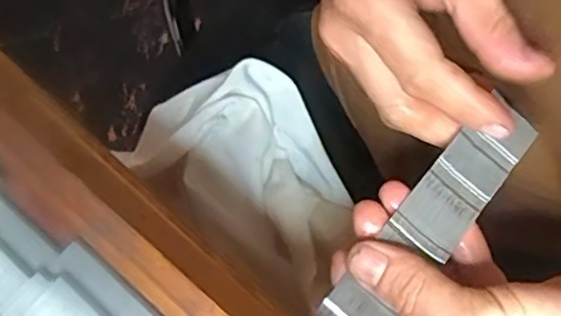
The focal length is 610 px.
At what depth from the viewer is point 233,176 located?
17.83 inches

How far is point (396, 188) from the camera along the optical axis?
0.903ft

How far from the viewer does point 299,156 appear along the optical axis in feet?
1.513

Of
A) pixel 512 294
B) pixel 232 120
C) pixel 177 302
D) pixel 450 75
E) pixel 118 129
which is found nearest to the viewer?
pixel 177 302

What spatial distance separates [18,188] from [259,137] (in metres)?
0.233

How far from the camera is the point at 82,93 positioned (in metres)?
1.122

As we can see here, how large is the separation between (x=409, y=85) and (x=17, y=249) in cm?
16.3

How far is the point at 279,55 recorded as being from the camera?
0.544 meters

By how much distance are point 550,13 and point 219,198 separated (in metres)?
0.258

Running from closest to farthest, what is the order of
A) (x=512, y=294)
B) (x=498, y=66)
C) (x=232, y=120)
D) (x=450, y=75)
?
(x=512, y=294), (x=450, y=75), (x=498, y=66), (x=232, y=120)

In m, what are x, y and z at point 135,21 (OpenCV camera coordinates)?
(-0.276, -0.259, 1.181)

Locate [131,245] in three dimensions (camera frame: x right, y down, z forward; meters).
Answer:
(-0.044, 0.026, 0.182)

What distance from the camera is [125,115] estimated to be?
3.688ft

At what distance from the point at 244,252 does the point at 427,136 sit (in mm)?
204

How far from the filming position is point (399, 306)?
0.793ft

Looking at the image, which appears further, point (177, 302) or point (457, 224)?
point (457, 224)

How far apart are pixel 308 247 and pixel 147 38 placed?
861 millimetres

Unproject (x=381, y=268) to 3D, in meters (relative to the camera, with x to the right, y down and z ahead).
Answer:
(0.041, 0.045, 0.248)

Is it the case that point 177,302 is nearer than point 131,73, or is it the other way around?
point 177,302

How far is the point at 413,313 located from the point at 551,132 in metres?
0.136

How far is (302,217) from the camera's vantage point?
1.361 ft

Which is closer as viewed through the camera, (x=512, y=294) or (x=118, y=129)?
(x=512, y=294)

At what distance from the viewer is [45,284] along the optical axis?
0.657 ft
